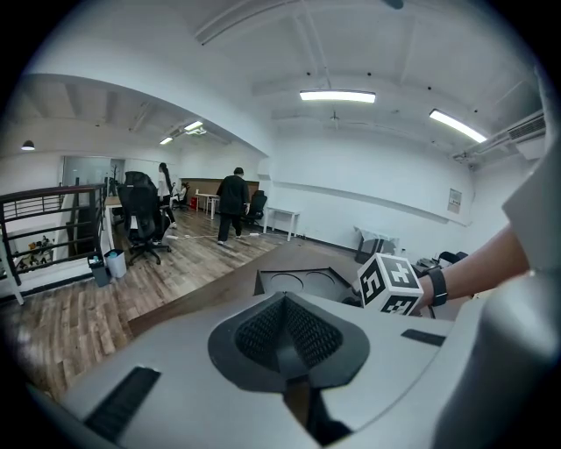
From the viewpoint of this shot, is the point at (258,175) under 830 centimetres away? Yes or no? yes
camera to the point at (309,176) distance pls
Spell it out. three hundred sixty-three centimetres
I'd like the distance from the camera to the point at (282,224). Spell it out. four hundred thirty centimetres
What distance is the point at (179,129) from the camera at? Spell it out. three hundred forty centimetres
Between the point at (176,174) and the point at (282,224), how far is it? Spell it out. six hundred eighty-four centimetres
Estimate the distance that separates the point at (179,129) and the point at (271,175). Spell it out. three hundred ninety-one centimetres
